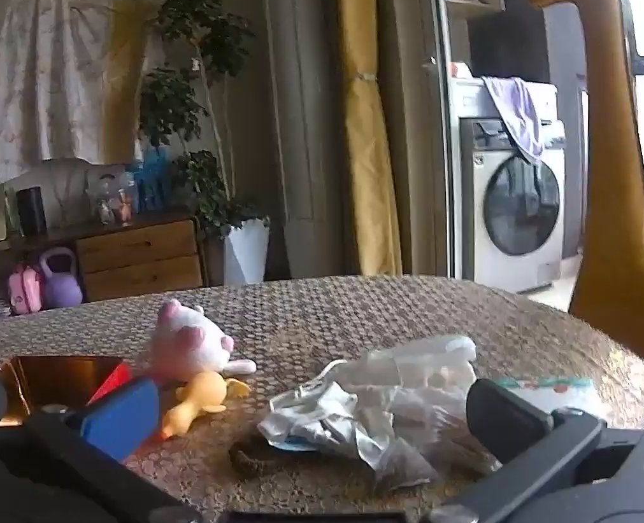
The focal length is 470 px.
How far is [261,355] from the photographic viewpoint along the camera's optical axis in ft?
2.06

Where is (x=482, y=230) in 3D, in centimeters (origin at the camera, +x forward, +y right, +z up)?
(196.8, 69.2, 13.5)

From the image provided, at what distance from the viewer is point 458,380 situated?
463 millimetres

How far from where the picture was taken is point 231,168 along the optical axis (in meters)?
2.06

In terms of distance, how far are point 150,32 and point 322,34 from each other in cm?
76.9

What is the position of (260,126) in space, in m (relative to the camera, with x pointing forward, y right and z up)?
(2.057, -0.272, 0.606)

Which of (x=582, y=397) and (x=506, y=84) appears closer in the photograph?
(x=582, y=397)

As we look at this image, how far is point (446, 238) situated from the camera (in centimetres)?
186.0

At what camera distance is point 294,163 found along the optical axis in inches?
77.83

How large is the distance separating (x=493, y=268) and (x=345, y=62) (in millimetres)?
1087

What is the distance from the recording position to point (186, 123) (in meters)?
1.92

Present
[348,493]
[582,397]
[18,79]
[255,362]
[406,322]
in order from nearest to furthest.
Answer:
1. [348,493]
2. [582,397]
3. [255,362]
4. [406,322]
5. [18,79]

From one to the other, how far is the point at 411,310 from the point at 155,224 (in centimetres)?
140.0

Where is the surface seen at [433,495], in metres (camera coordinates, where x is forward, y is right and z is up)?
(0.345, 0.091, -0.189)

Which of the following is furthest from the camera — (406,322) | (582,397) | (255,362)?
(406,322)

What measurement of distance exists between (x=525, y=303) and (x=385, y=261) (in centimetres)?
120.3

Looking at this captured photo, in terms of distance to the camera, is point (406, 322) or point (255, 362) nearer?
point (255, 362)

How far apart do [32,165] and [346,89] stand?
1399 mm

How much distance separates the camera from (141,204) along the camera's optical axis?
2.06 metres

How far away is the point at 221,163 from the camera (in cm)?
203.8

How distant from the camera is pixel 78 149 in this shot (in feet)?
5.88

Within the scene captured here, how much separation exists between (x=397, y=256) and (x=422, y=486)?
1608 millimetres

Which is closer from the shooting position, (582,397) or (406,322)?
(582,397)
